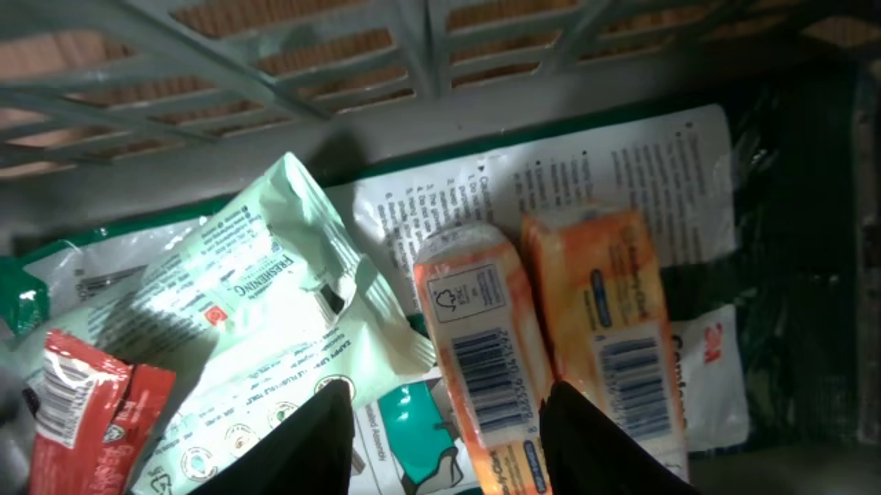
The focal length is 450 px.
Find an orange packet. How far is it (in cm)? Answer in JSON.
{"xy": [588, 252], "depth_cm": 10.1}
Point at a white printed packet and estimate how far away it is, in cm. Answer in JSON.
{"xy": [258, 311], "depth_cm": 13.6}
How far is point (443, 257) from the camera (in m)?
0.105
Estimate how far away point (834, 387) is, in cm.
16.5
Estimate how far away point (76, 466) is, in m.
0.136
